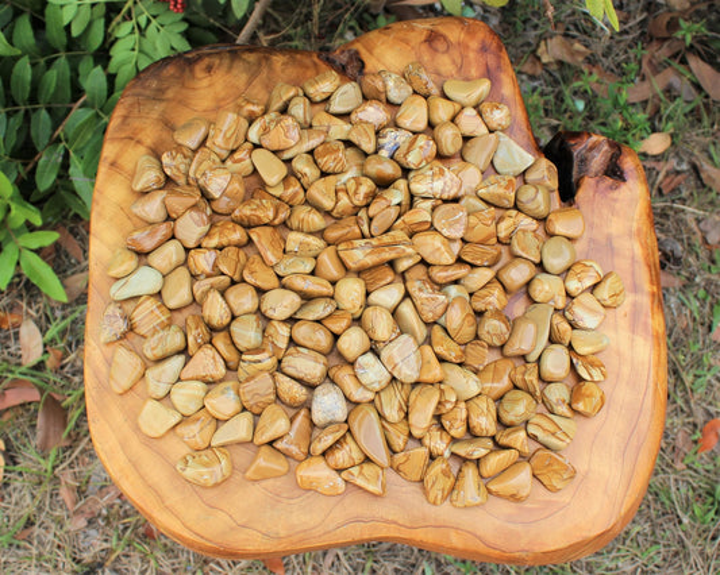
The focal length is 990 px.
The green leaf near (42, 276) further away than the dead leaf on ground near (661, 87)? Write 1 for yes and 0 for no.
0
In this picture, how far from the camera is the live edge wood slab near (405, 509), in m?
0.547 m.
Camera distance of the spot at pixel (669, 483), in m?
0.745 m.
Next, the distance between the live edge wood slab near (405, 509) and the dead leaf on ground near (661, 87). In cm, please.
44.3 cm.
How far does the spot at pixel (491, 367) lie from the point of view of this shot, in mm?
574 mm.
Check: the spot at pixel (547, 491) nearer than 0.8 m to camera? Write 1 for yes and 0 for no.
1
